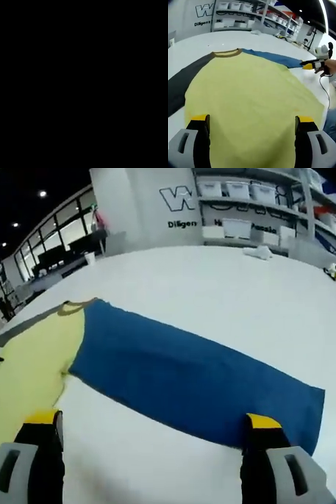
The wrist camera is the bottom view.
The distance from the camera to the point at column 246, row 311 comes out to 237 mm.
The estimated distance from the point at column 246, row 311 to the blue sleeve seen at column 200, row 377 is 154 mm.
The point at column 125, row 456 is at a depth of 99 mm.
The depth of the white table seen at column 215, row 285 is 329 mm.
Along the camera's viewing axis, the blue sleeve seen at column 200, row 377 is 154 mm out.
In this image, the depth of the point at column 261, row 406 is roughly 117 mm.
